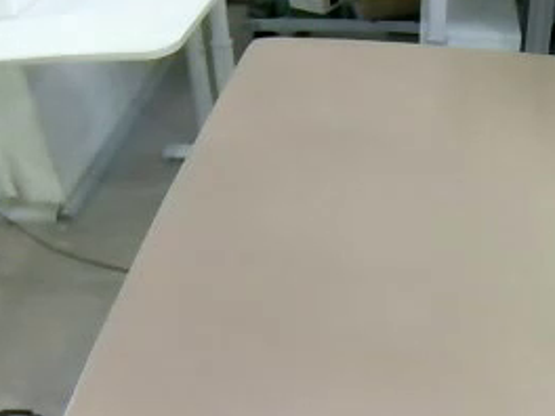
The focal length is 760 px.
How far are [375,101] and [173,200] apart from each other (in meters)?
0.298

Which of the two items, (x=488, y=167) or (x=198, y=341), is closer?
(x=198, y=341)

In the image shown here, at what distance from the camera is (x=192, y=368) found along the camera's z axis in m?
0.669

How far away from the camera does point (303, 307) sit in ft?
2.329

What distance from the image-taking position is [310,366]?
65.5 cm

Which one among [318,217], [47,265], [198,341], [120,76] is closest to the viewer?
[198,341]

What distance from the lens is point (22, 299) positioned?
2.146m

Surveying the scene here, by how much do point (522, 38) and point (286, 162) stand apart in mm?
1473

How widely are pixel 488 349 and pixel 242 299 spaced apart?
23.8 centimetres

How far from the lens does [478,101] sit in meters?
0.962

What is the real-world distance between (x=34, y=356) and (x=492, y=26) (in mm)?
1583

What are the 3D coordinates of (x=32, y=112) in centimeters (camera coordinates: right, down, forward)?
(-73.2, -29.7, 219.2)

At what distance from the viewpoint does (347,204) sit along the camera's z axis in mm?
820

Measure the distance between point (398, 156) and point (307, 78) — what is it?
8.77 inches

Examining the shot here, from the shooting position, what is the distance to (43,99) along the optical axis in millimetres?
2219

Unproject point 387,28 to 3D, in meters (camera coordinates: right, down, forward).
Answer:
(0.342, -0.594, 2.444)

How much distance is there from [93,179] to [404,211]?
75.04 inches

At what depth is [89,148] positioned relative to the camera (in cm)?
251.9

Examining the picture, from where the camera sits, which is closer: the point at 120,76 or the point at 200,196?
the point at 200,196

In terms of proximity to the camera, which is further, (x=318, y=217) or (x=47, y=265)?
(x=47, y=265)

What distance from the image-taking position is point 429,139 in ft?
2.959

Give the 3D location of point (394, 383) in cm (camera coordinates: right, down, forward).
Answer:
(9.7, 14.8, 62.8)

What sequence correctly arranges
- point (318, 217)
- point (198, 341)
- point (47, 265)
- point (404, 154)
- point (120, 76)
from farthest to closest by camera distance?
point (120, 76), point (47, 265), point (404, 154), point (318, 217), point (198, 341)
